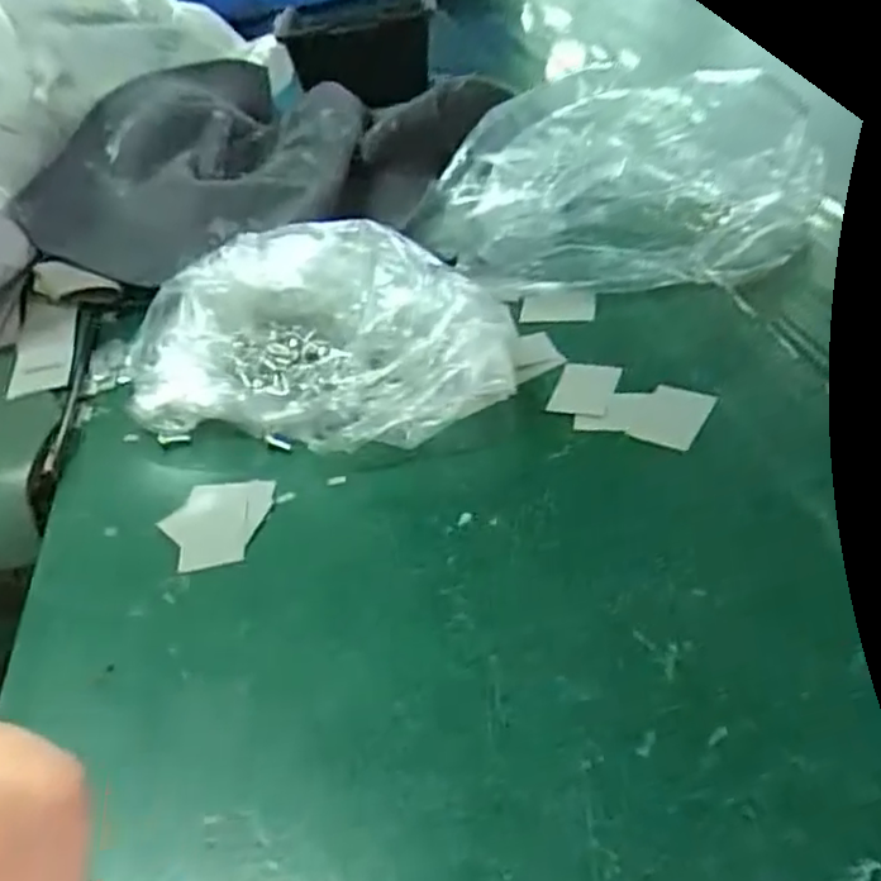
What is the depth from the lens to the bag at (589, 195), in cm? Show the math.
Edge pixels: (417, 211), (822, 195)
Physical span parallel to the image plane ≈ 18.3 cm
Apparent span = √((822 − 417)² + (211 − 195)²) = 405 px
Focal length ≈ 830 px
Distance = focal length × physical span ÷ apparent span = 830 × 18.3 ÷ 405 = 37.5 cm
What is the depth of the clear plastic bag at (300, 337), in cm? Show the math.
Edge pixels: (134, 337), (514, 337)
Physical span parallel to the image plane ≈ 15.3 cm
Apparent span = 514 − 134 = 380 px
Distance = focal length × physical span ÷ apparent span = 830 × 15.3 ÷ 380 = 33.4 cm
